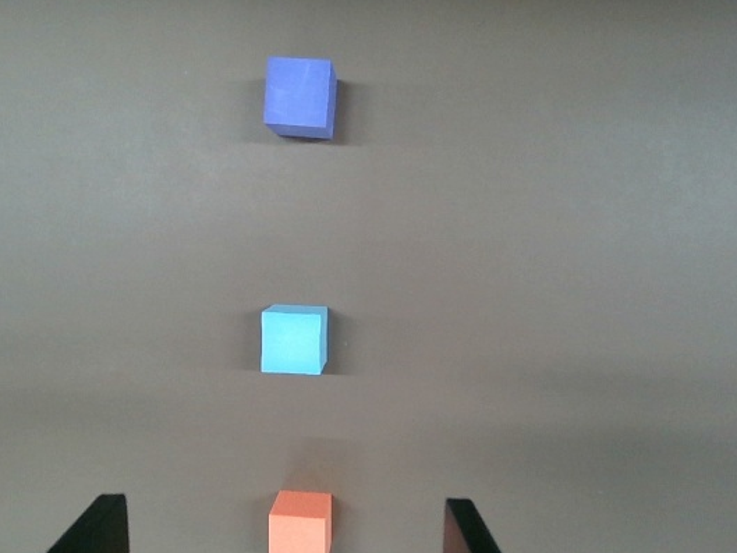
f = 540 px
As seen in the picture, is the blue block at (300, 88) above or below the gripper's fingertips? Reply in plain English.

In the picture, the blue block at (300, 88) is above the gripper's fingertips.

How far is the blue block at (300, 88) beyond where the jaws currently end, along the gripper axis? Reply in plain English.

Measured along the approach axis, the fingertips are short of the blue block at (300, 88) by 363 mm.

